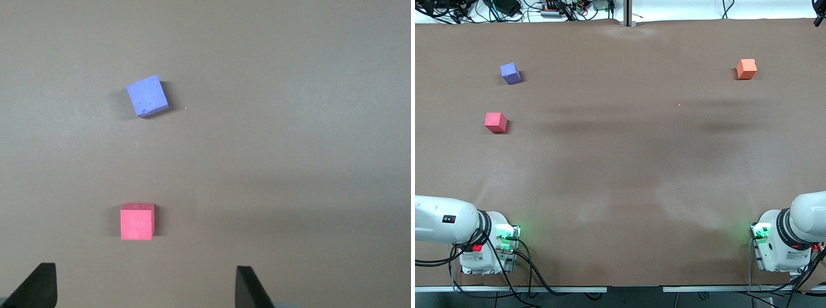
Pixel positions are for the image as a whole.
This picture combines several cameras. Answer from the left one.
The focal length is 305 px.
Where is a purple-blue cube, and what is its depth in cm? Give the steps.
Position in the image: (148, 96)
Endpoints: (142, 80), (154, 114)
Size in pixels = √((154 − 142)² + (114 − 80)²) = 36 px
True size ≈ 6.5 cm
Depth = focal length × true size ÷ size in pixels = 305 × 6.5 ÷ 36 = 55.1 cm
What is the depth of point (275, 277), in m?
0.641
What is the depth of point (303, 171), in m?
0.618
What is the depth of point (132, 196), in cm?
63.7
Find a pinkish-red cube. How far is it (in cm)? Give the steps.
Position in the image: (137, 220)
Endpoints: (138, 203), (138, 240)
Size in pixels = 240 − 203 = 37 px
True size ≈ 7.2 cm
Depth = focal length × true size ÷ size in pixels = 305 × 7.2 ÷ 37 = 59.4 cm
